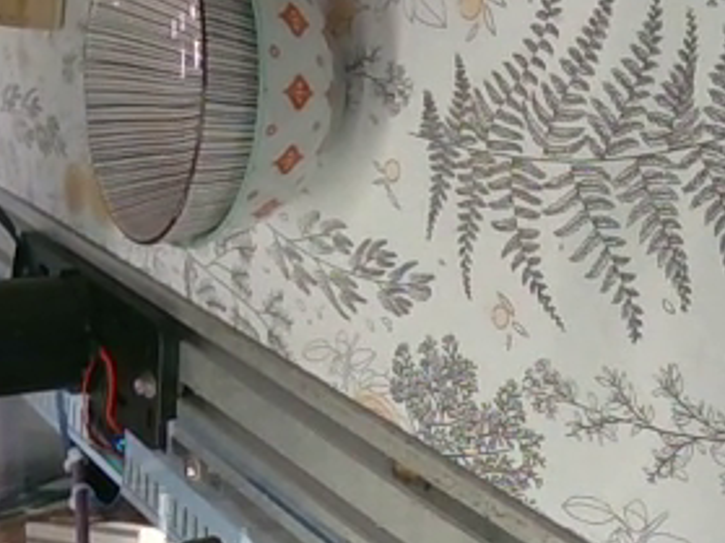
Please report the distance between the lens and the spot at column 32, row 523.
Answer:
Roughly 761 mm from the viewpoint.
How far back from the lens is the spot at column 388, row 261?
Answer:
Somewhere near 377 mm.
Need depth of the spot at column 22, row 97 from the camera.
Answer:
It's 675 mm away.
